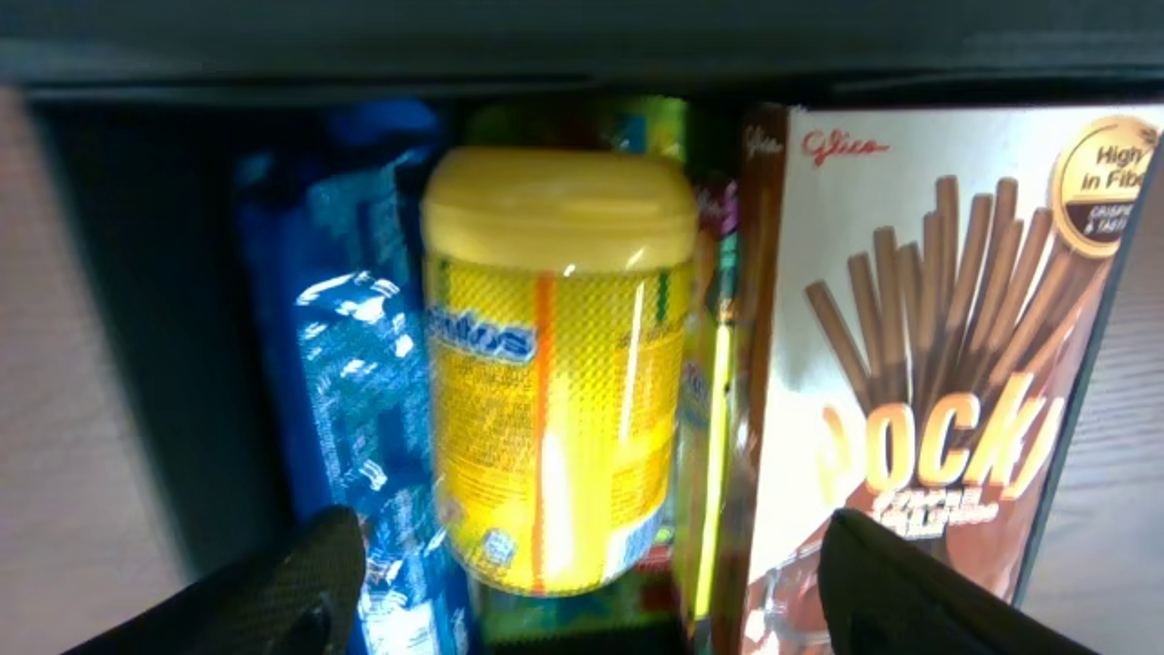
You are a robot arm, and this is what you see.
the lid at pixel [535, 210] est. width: 2.1 cm
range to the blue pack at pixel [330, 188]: 11.8 cm
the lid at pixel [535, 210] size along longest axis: 4.9 cm
